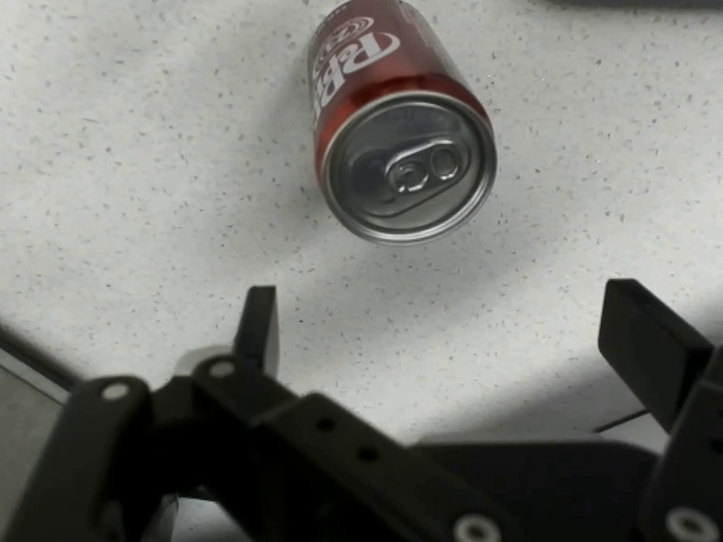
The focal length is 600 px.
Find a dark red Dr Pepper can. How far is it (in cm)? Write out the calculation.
Pixel: (404, 133)
Edge pixels: (315, 125), (485, 112)
Size in pixels = sqrt((485 - 315)**2 + (125 - 112)**2) = 170 px
True size ~ 5.1 cm
Distance from the camera = focal length * true size / size in pixels = 600 * 5.1 / 170 = 18.0 cm
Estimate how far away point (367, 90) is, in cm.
17.5
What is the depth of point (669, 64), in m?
0.28
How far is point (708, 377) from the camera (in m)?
0.10
